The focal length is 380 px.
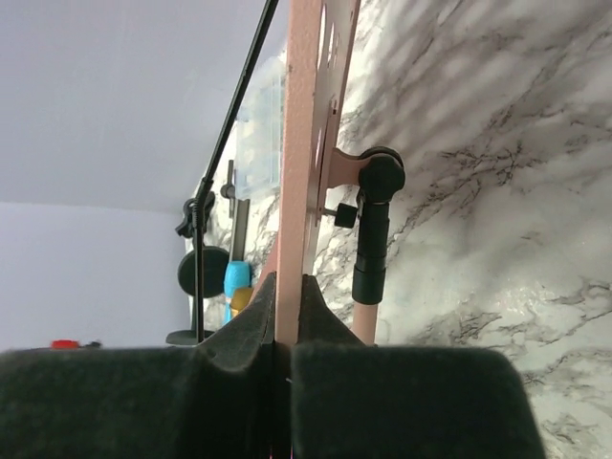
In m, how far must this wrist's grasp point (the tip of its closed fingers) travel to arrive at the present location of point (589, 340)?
0.221

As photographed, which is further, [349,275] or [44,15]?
[44,15]

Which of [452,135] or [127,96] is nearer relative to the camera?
[452,135]

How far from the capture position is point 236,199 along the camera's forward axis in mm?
691

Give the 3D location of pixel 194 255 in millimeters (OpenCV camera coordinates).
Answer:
(-205, 42, 672)

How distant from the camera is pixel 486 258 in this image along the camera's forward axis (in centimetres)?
30.9

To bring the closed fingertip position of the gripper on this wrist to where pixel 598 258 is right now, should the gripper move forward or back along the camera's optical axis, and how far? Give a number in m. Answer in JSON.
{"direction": "forward", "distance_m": 0.095}

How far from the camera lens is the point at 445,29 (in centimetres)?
35.6

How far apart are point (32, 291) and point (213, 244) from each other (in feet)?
1.431

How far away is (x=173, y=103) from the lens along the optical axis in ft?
2.383

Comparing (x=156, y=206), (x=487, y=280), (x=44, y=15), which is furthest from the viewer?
(x=156, y=206)

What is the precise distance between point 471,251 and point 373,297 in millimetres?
104

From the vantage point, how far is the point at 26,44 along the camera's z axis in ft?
1.852

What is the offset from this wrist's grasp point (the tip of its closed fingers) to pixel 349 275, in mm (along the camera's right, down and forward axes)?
(55, 33, 303)

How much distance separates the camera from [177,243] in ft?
3.567

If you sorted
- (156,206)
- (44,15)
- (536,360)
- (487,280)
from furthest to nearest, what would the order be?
(156,206) > (44,15) > (487,280) > (536,360)

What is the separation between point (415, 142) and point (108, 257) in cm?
88.1

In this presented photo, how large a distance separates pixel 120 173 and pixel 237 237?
1.343 ft

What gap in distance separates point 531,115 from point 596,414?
0.213m

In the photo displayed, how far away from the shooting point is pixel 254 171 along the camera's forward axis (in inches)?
23.87

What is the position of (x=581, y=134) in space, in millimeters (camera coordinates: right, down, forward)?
(189, -68, 256)

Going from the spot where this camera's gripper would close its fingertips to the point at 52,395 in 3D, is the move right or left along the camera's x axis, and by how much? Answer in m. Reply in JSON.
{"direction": "left", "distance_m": 0.016}

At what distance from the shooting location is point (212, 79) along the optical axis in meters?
0.686

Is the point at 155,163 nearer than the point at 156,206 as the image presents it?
Yes

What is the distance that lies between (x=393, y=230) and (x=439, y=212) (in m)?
0.060

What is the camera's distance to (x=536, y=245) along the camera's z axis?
27.7 cm

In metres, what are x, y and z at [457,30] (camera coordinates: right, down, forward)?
(0.138, -0.188, 0.344)
